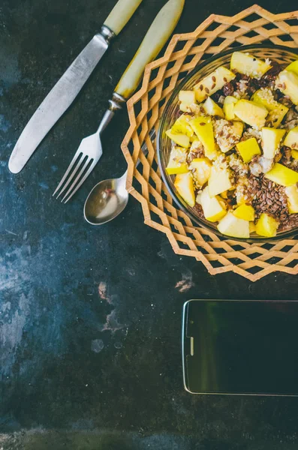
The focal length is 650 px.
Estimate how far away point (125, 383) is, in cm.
54.3
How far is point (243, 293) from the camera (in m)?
0.53
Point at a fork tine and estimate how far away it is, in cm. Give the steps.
Pixel: (67, 170)
Edge pixels: (53, 196), (78, 149)
Size in the image = √((78 - 53)² + (196 - 149)²) = 53 px
Actual size ≈ 4.3 cm
Depth = focal length · actual size / size in the image = 650 · 4.3 / 53 = 52.7 cm
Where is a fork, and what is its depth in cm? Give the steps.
Pixel: (86, 155)
Edge pixels: (61, 200), (120, 96)
Size in the image = √((120 - 61)² + (200 - 96)²) = 120 px
Actual size ≈ 9.7 cm
Depth = focal length · actual size / size in the image = 650 · 9.7 / 120 = 52.5 cm
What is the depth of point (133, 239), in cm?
53.4
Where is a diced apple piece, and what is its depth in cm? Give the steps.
Pixel: (205, 134)
Edge pixels: (198, 117), (213, 157)
Size in the image = √((213 - 198)² + (157 - 117)²) = 43 px
Actual size ≈ 2.9 cm
Depth = focal length · actual size / size in the image = 650 · 2.9 / 43 = 43.8 cm
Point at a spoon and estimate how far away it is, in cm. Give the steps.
Pixel: (109, 196)
Edge pixels: (89, 223), (155, 130)
Size in the image = √((155 - 89)² + (223 - 130)²) = 114 px
Actual size ≈ 9.3 cm
Depth = focal length · actual size / size in the image = 650 · 9.3 / 114 = 53.0 cm
